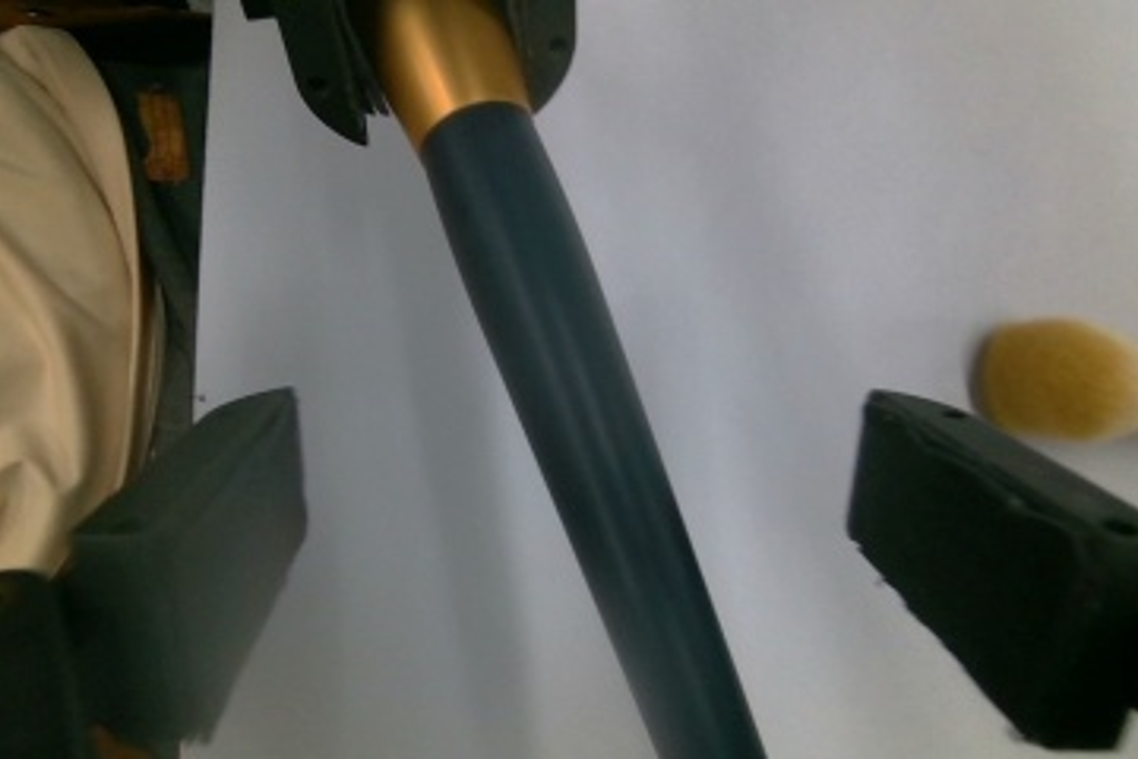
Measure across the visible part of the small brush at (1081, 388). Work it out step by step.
True span ≈ 2.6 cm
Endpoints: (1081, 324), (1081, 438)
Span in the image = 438 − 324 = 114 px
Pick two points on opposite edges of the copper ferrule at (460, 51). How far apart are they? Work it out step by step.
True span ≈ 2.0 cm
Endpoints: (380, 81), (507, 34)
Span in the image = √((507 − 380)² + (81 − 34)²) = 135 px
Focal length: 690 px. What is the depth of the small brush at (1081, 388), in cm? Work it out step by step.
Depth = focal length × true span / span in the image = 690 × 2.6 / 114 = 15.7 cm
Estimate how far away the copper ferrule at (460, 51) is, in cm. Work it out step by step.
Depth = focal length × true span / span in the image = 690 × 2.0 / 135 = 10.2 cm
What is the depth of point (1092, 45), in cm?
18.3
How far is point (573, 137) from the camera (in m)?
0.19
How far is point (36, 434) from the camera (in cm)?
25.4
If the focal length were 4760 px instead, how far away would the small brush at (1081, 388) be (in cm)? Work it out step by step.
Depth = focal length × true span / span in the image = 4760 × 2.6 / 114 = 108.6 cm
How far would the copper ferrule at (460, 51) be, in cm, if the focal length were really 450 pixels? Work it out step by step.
Depth = focal length × true span / span in the image = 450 × 2.0 / 135 = 6.7 cm
